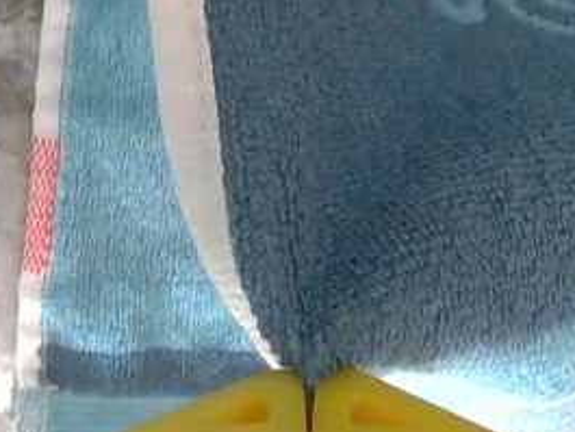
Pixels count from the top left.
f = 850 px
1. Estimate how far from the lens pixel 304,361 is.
0.090 m
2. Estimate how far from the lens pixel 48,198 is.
0.172 m
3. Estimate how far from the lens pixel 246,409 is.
0.085 m
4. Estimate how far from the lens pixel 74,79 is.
0.166 m
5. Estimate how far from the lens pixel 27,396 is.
0.185 m
